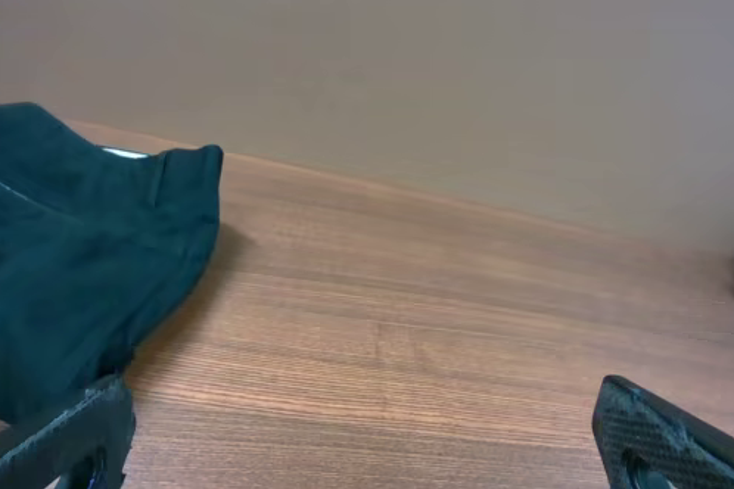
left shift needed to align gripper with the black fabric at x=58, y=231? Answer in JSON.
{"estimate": true}

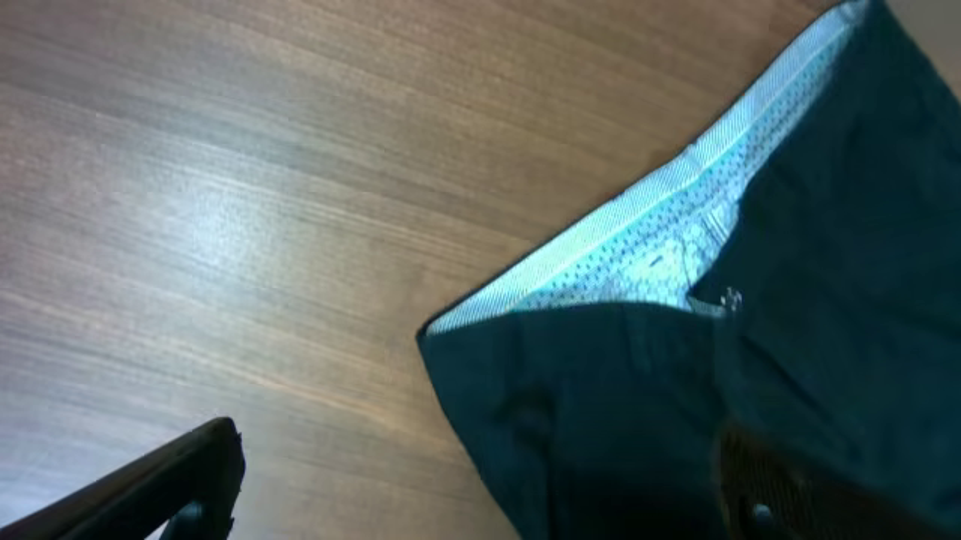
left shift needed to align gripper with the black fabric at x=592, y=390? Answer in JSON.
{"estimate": false}

